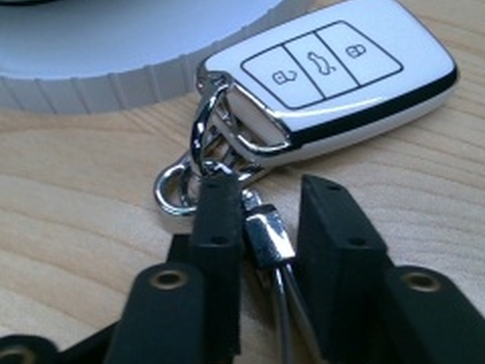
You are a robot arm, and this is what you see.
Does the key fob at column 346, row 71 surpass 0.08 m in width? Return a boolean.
false
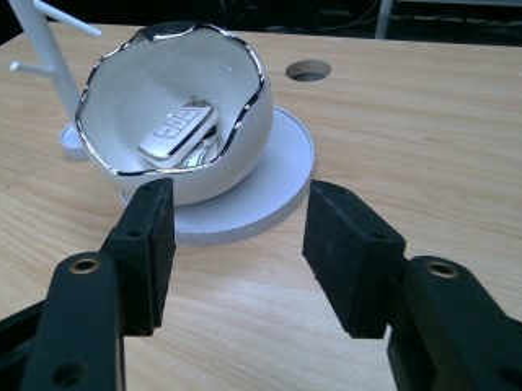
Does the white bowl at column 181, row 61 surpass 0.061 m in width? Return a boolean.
true
